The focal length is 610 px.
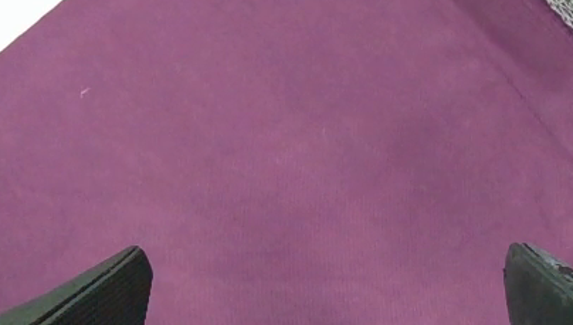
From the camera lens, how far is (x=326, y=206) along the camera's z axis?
0.991ft

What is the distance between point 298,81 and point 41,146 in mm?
151

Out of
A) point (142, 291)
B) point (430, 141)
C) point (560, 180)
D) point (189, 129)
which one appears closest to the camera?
point (142, 291)

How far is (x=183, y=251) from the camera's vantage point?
31.7cm

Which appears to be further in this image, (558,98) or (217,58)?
(217,58)

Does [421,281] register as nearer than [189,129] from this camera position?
Yes

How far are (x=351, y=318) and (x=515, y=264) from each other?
0.16m

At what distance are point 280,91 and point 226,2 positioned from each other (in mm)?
62

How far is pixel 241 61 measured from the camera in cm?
33.1

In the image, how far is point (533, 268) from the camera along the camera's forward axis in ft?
0.40

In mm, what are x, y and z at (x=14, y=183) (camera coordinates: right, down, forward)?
(-152, 12, 353)

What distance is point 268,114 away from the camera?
1.051 ft

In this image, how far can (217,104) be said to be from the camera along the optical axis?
33.0 centimetres

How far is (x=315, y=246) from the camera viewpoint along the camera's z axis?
0.30m

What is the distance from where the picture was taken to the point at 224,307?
305mm

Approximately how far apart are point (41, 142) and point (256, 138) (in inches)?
4.99

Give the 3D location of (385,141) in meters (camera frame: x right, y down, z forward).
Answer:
(0.049, -0.010, 0.301)

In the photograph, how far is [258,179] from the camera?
12.38 inches

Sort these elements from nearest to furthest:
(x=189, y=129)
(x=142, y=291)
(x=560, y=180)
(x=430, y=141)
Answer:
(x=142, y=291) < (x=560, y=180) < (x=430, y=141) < (x=189, y=129)

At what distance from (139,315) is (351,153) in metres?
0.18

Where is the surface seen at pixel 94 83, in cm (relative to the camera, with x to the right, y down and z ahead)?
(-10.7, -4.4, 35.3)

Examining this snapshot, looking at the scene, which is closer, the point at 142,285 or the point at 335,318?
the point at 142,285

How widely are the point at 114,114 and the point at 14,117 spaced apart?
2.50 inches
